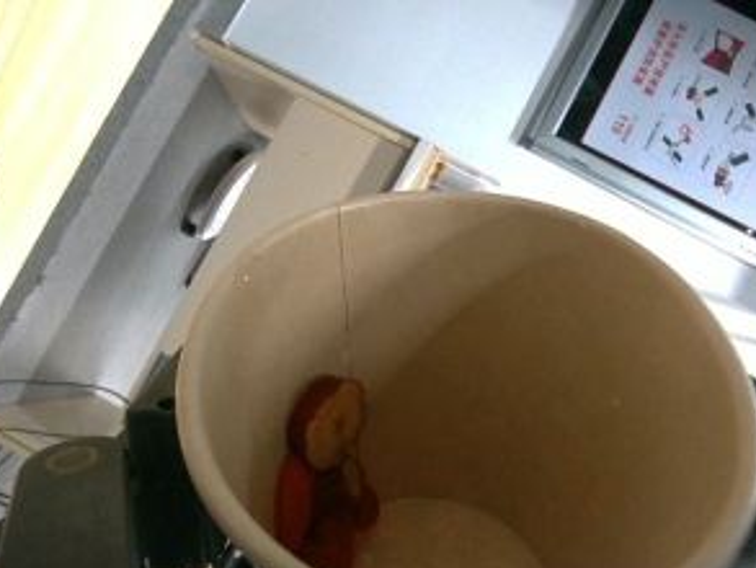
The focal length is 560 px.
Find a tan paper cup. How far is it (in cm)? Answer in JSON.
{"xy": [563, 435], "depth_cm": 11.4}
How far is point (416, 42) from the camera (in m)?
1.46
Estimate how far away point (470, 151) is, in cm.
144.5
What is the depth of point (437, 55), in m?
1.46
